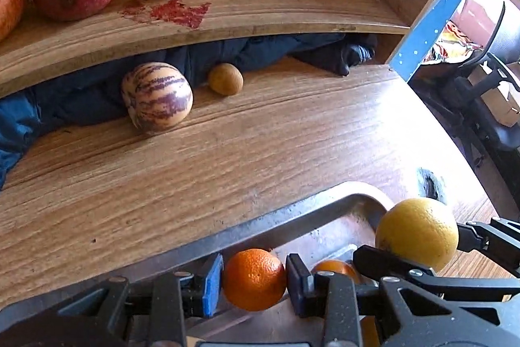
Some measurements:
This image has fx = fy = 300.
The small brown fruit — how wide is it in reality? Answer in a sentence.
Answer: Side to side, the width of the small brown fruit is about 29 mm.
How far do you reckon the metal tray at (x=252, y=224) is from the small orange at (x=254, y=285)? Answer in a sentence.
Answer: The straight-line distance between the metal tray and the small orange is 56 mm.
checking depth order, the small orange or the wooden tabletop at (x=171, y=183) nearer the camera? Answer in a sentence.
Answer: Comparing the small orange with the wooden tabletop, the nearer to the camera is the small orange.
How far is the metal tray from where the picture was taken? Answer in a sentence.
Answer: The metal tray has a depth from the camera of 183 mm.
